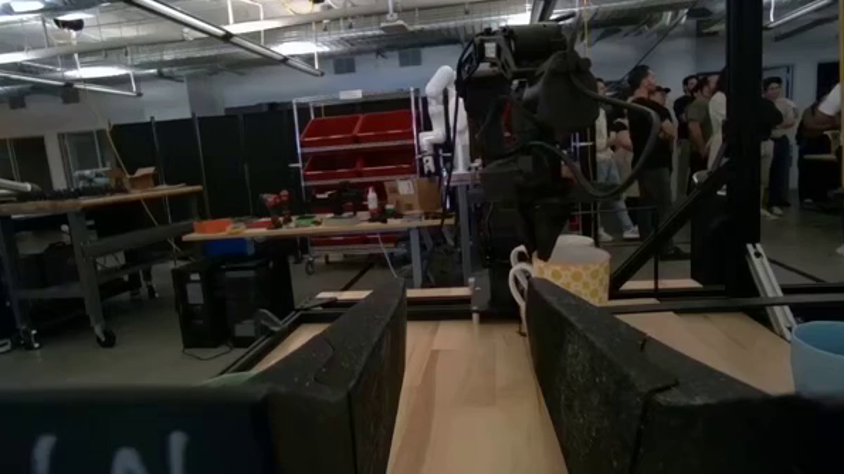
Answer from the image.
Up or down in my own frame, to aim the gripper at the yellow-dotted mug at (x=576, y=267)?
Down.
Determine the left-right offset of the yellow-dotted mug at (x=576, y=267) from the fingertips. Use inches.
Right by 6 inches.
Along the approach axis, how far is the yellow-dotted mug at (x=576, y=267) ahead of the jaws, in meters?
~0.36 meters.
